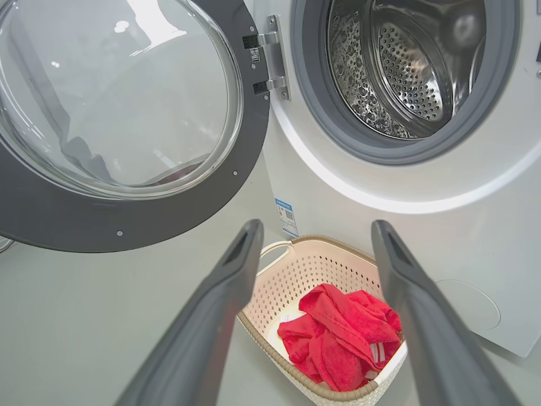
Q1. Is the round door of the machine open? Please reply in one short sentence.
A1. Yes, the round door is swung open.

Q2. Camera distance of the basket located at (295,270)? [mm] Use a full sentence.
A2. The camera sees the basket located at (295,270) at a depth of 606 mm.

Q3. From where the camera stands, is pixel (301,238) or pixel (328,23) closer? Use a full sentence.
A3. In this photo, of pixel (301,238) and pixel (328,23), the one closer to the camera is pixel (328,23).

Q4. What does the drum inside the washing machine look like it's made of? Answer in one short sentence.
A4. It looks like it's made of shiny metal.

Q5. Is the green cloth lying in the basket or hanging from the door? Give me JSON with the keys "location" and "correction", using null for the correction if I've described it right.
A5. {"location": "in the basket", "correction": "The cloth is red, not green."}

